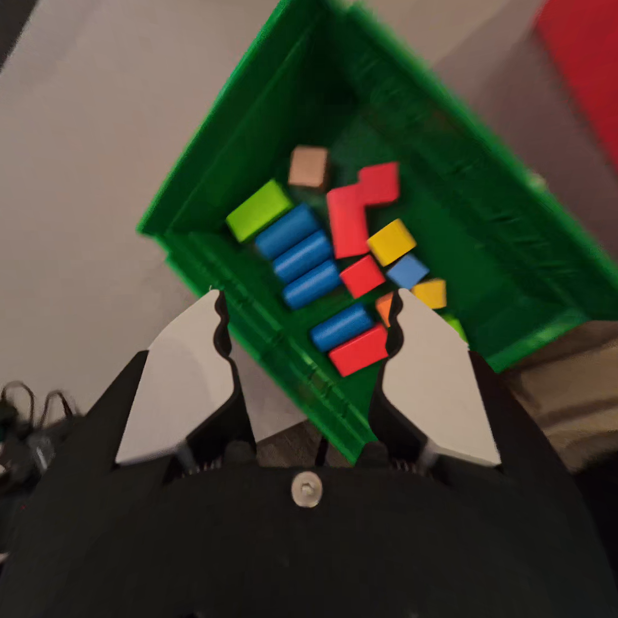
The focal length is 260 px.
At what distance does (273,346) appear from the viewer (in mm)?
235

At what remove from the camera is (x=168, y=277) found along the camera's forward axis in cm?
33.5

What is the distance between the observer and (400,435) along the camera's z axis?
0.217 ft

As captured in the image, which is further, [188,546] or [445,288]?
[445,288]

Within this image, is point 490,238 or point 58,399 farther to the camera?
point 58,399

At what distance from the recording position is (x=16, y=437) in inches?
18.34

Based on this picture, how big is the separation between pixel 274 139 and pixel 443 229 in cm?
17.8

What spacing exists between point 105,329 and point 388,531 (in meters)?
0.460

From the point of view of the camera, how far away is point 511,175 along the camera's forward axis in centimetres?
14.8

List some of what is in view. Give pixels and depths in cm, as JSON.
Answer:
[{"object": "lime block", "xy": [259, 210], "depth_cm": 25.3}, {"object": "tan cube", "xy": [308, 167], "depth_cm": 23.4}, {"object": "pale table", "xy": [83, 167], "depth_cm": 32.7}, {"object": "yellow cube", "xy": [391, 241], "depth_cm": 23.0}]

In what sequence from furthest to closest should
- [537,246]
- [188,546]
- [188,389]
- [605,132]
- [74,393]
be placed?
[74,393], [605,132], [537,246], [188,389], [188,546]

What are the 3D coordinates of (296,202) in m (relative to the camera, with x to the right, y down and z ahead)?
(-0.013, -0.112, 0.272)

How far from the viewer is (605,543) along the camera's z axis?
0.213 meters

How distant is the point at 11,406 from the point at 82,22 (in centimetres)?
61.5

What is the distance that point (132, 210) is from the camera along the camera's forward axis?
12.77 inches

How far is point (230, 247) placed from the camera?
0.290m

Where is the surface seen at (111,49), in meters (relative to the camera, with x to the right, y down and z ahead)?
(-0.217, -0.285, 0.285)

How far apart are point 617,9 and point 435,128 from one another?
111 mm
